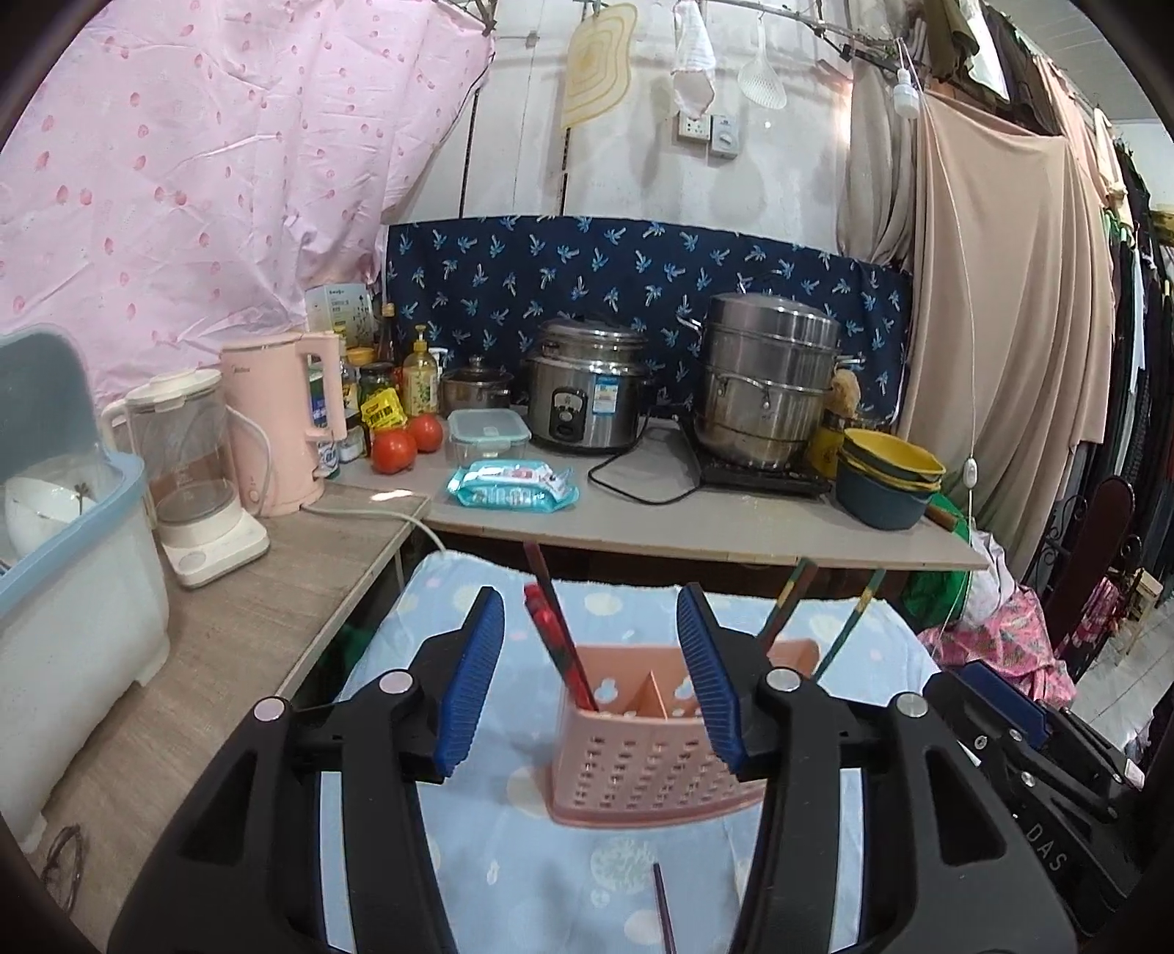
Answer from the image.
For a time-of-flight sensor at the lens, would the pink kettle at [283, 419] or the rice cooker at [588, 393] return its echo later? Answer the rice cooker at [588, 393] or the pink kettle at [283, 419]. the rice cooker
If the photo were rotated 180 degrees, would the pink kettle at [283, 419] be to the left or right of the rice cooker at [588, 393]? right
